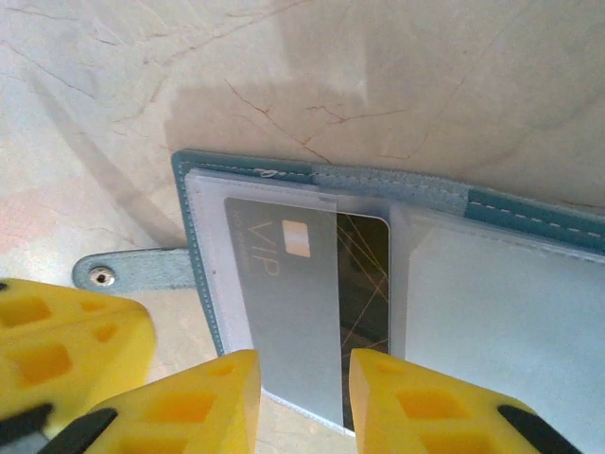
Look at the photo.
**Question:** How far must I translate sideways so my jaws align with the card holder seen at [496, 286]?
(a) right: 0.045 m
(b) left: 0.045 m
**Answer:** (a)

